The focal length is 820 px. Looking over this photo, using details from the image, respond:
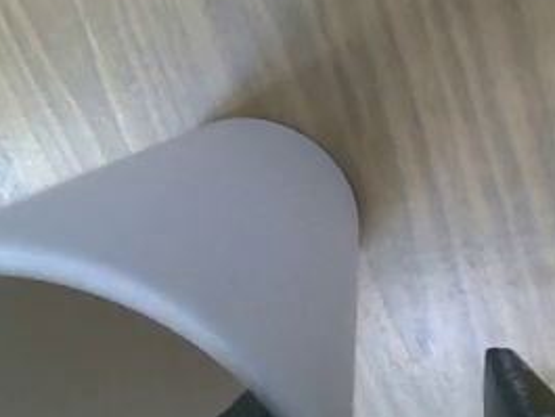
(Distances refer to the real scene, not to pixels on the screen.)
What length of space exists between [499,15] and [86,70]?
0.12m

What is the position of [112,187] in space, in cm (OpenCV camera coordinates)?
(-3.1, -0.4, 16.1)

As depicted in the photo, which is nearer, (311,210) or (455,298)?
(311,210)

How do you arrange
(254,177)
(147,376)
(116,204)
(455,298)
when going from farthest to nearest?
(455,298) > (147,376) > (254,177) > (116,204)

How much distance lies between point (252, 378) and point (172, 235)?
0.03 meters

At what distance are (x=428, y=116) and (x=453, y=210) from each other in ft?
0.09

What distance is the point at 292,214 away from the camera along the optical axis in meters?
0.18

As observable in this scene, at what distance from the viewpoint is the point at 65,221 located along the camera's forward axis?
13.6 centimetres

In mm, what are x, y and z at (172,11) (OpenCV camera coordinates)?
(-27, -52, 227)

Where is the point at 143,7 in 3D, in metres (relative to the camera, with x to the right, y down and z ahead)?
(-0.035, -0.053, 0.230)

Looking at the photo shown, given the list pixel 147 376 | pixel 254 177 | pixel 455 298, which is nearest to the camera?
pixel 254 177

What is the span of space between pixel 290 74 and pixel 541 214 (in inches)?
3.01

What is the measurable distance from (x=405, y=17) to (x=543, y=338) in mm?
97

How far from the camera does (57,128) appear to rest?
25.3 centimetres

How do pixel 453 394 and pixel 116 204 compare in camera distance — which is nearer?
pixel 116 204

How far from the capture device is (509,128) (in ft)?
0.68

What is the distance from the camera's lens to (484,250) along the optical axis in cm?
22.0

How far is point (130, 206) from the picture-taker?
14.7 centimetres

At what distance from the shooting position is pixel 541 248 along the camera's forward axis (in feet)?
0.70

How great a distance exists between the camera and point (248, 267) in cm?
14.5

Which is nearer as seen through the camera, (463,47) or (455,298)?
(463,47)

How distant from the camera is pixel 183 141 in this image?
21.2cm

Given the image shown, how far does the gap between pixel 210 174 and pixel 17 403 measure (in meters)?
0.07
